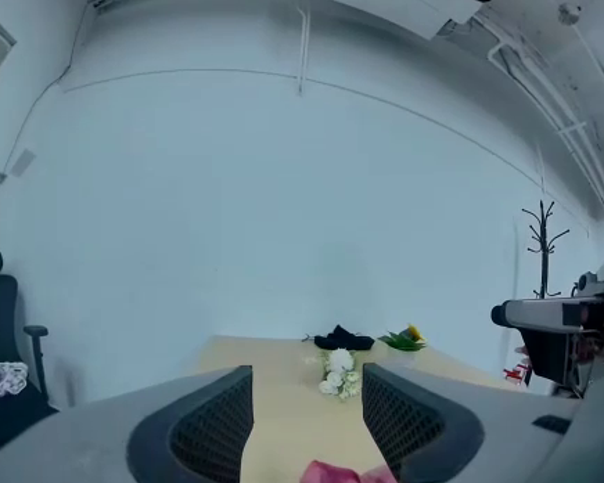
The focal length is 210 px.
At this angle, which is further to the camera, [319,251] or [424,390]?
[319,251]

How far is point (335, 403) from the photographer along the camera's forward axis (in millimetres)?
409

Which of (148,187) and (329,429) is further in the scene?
(148,187)

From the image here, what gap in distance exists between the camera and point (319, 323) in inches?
35.26

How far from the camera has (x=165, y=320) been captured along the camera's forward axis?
77.5 centimetres

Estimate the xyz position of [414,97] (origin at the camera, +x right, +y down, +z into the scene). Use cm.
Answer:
(74.0, -98.0, 117.1)

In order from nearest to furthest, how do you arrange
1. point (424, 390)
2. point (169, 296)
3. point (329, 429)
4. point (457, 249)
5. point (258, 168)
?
point (424, 390)
point (329, 429)
point (169, 296)
point (258, 168)
point (457, 249)

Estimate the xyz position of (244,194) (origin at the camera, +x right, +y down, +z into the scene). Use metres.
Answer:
(-0.252, -0.210, 0.904)

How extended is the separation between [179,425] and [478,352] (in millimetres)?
1739

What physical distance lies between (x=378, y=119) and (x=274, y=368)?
1.318 m

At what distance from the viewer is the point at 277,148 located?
95.7 cm

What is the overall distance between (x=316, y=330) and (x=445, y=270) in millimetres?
811

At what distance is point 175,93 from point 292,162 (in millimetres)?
748

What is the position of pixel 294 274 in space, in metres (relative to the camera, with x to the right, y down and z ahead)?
(-0.033, 0.145, 0.903)

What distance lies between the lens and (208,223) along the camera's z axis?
2.824 ft

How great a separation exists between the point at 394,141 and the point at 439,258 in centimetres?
70.4

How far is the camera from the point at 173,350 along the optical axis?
0.764 metres

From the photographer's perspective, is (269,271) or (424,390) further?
(269,271)

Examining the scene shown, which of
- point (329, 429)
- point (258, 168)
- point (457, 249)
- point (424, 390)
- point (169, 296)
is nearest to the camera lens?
point (424, 390)

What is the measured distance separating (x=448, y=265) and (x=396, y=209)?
0.461 meters

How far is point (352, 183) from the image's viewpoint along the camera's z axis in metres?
1.003

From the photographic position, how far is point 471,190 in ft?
3.819

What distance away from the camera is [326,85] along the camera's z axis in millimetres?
1054
